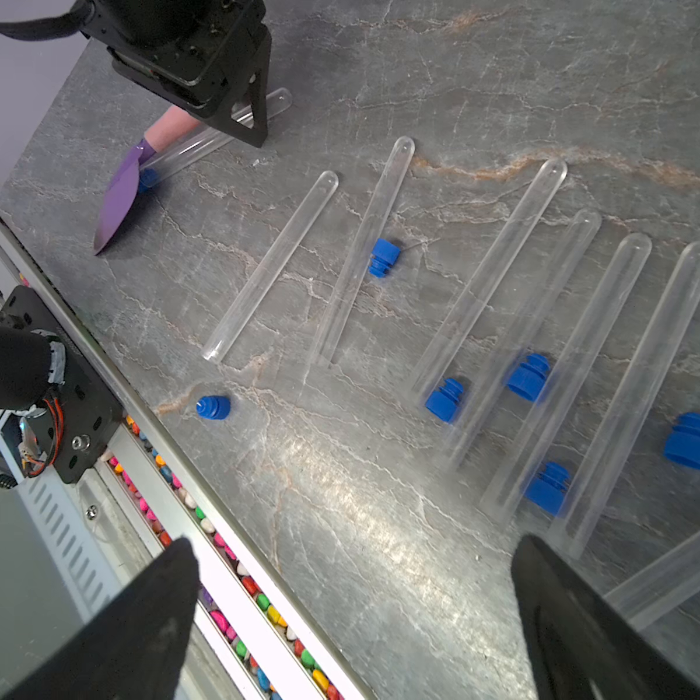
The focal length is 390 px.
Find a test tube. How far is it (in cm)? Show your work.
Pixel: (297, 227)
Opposite edges: (207, 359), (334, 173)
Span in pixels = sqrt((334 - 207)**2 + (359 - 173)**2) = 225 px
Actual span ~ 15.5 cm
Depth = focal length * actual span / span in pixels = 390 * 15.5 / 225 = 26.9 cm
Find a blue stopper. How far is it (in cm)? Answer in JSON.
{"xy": [690, 438], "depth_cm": 17.0}
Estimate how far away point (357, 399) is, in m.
0.241
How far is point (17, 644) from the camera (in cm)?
30.0
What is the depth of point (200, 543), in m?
0.263
